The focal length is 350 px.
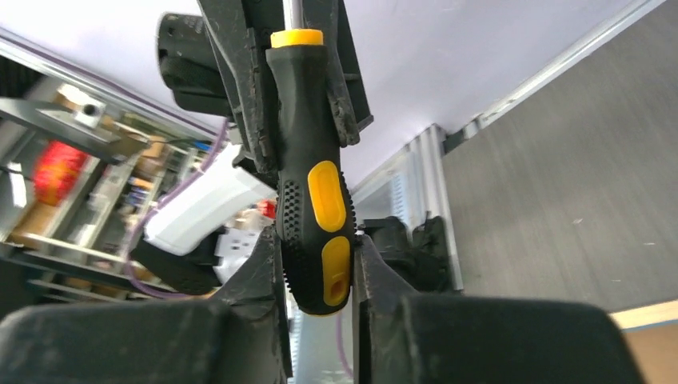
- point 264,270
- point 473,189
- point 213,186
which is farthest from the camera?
point 473,189

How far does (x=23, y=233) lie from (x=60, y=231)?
11.18 inches

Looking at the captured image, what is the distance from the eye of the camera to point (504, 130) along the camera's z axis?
1.749 ft

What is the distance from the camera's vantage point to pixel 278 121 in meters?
0.120

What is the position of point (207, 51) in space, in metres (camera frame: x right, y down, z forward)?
(-0.089, -0.101, 0.240)

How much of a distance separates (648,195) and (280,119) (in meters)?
0.402

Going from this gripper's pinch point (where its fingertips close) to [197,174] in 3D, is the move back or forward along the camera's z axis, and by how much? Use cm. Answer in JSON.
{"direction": "forward", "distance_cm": 21.7}

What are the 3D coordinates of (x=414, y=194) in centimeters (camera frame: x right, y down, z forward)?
(15.1, -0.3, 65.6)

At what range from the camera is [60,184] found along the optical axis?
284.6cm

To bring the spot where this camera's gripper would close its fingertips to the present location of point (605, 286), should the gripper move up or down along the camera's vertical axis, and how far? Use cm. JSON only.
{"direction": "down", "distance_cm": 7.3}

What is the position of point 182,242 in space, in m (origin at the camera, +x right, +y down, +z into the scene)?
(-0.170, 0.051, 0.385)

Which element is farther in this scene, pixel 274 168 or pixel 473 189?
pixel 473 189

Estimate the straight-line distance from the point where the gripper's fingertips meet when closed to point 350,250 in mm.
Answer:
33

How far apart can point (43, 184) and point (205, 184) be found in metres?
3.353

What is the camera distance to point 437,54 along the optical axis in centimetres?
56.9

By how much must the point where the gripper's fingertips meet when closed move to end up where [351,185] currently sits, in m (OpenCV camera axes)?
(0.044, -0.046, 0.710)

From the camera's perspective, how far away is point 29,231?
9.390ft

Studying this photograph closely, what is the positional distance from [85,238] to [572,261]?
12.682 feet

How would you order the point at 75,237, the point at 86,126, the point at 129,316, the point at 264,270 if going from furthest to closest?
the point at 75,237, the point at 86,126, the point at 264,270, the point at 129,316

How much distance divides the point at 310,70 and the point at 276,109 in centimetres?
1.8

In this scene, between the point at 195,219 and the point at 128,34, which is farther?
the point at 128,34

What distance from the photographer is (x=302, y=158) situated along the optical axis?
0.373 ft

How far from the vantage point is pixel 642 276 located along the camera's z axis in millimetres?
323

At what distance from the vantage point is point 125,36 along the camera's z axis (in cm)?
57.3

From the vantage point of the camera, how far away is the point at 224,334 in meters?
0.032

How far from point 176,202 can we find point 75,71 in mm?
463

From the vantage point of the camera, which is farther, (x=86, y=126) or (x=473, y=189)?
(x=86, y=126)
